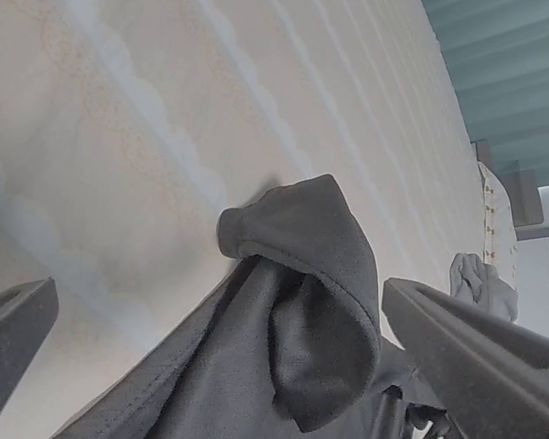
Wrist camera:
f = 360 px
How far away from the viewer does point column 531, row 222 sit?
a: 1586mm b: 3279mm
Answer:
a
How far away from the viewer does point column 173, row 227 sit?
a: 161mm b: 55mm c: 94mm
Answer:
a
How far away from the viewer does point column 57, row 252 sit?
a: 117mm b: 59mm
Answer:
a
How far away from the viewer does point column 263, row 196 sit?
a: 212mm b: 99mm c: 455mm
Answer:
a
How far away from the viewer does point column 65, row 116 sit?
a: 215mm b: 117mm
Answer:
b
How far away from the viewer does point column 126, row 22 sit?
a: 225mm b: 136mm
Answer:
b
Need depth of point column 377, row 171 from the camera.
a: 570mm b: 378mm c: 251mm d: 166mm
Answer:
b
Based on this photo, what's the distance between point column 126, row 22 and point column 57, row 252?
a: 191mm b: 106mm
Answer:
b
